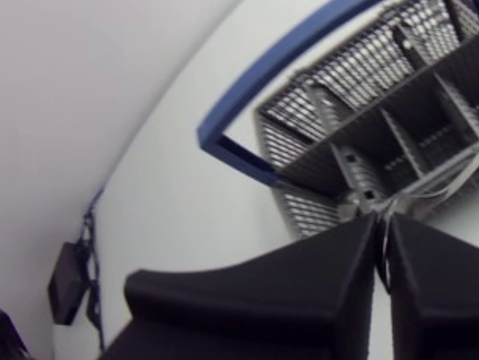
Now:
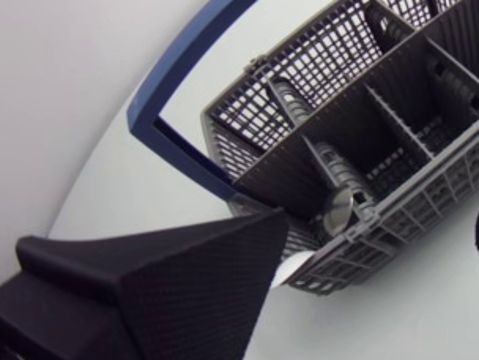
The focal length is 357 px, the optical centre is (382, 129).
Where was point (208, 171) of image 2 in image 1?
[257, 167]
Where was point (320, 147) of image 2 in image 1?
[344, 150]
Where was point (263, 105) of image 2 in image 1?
[304, 103]
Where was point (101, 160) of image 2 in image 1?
[161, 121]
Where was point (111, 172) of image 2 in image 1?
[170, 134]
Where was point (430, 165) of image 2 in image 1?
[416, 184]
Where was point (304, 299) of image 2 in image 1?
hidden
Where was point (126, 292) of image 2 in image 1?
on the gripper
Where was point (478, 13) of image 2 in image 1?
out of view
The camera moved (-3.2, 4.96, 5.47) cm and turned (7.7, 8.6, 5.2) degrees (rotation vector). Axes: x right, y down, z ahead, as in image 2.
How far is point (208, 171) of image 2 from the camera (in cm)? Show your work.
Match in image 1: (257, 167)
Lens distortion: too large to triangulate
Depth by eye: about 18.1 cm
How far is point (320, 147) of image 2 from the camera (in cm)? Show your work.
Match in image 1: (344, 150)
Lens distortion: small
With the camera's turn undone = (344, 150) rotated by (-7.7, -8.6, -5.2) degrees = (292, 206)
Parallax in y = 206 - 147 = 59 px
Pixels from centre = 206 - 129 = 77 px
Depth = (focal length * move down - pixels from centre * move ahead) / parallax = (357 * 4.96 - 77 * 5.47) / 59 = (1770.72 - 421.19) / 59 = 1349.53 / 59 = 22.9 cm
